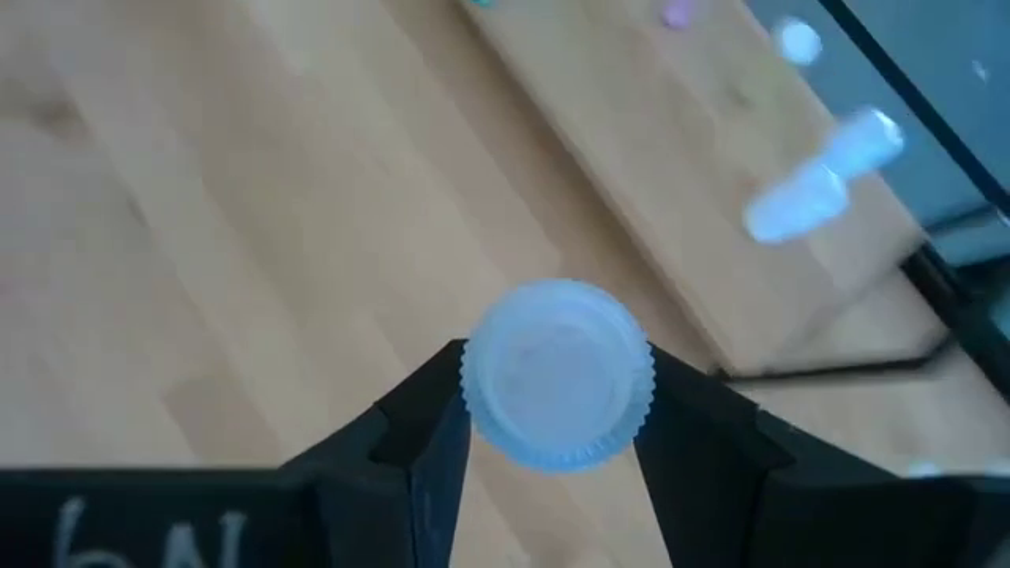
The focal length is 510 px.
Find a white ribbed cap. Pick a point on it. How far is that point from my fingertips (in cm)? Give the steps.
Where the fingertips would meet: at (553, 364), depth ≈ 10.9 cm
White ribbed cap: at (556, 376), depth ≈ 8.3 cm
Forward = object depth − fingertip depth = 8.3 − 10.9 = -2.6 cm
Right of the fingertips ≈ -0.2 cm
Down from the fingertips ≈ -0.2 cm
Straight-line distance = √(forward² + right² + down²) = √((-2.6)² + (-0.2)² + (-0.2)²) = 2.6 cm
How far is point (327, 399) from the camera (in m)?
0.346
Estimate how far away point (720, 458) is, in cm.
7.0
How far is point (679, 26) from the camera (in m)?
0.390
